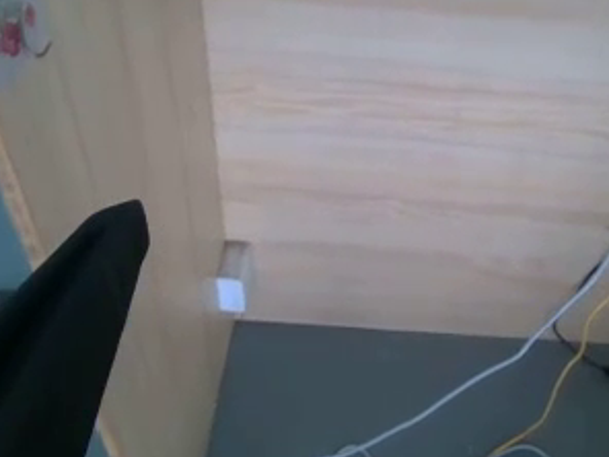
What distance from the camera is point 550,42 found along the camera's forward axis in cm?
77.1

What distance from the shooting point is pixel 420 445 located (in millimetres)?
1008

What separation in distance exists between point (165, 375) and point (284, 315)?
0.427m

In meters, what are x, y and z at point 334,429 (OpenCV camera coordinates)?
(0.046, 0.298, 1.023)

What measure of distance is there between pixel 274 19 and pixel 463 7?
206 millimetres

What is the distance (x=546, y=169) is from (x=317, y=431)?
49.4 cm

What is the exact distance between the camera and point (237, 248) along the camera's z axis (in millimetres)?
1011

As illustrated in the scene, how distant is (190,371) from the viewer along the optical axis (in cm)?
84.1

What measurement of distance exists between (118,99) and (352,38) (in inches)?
13.30

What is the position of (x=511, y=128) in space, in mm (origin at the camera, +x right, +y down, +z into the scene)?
(258, -122, 854)

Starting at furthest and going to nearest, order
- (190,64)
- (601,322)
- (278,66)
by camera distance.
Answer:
(601,322), (278,66), (190,64)

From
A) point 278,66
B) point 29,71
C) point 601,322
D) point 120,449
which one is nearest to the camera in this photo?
point 29,71

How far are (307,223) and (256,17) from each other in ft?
1.028

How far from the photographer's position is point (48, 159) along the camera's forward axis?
42.0cm

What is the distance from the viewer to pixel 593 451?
3.282 feet

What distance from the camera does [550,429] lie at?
1021 mm

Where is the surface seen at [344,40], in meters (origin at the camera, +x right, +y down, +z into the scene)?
(0.047, -0.209, 0.788)

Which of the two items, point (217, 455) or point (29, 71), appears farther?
point (217, 455)

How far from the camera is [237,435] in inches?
40.02

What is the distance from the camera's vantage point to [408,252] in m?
1.015

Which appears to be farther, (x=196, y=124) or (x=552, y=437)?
(x=552, y=437)

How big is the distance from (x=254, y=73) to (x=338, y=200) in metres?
0.220

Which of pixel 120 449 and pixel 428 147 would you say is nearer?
pixel 120 449
